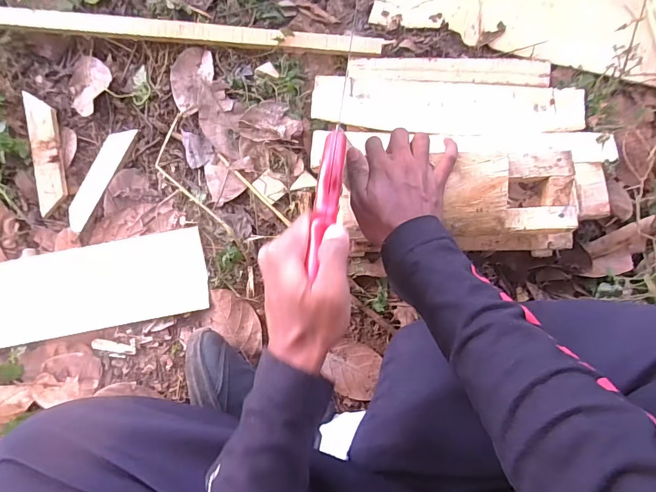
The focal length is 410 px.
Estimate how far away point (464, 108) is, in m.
0.524
